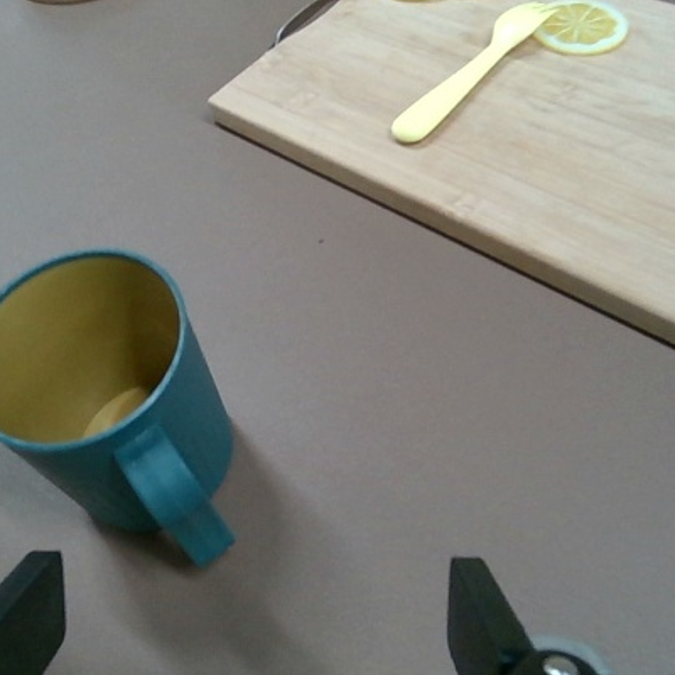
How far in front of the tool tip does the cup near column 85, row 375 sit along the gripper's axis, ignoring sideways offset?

13.6 cm.

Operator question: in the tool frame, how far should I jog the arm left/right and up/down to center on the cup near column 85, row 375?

Left 8.7 cm, up 3.6 cm.

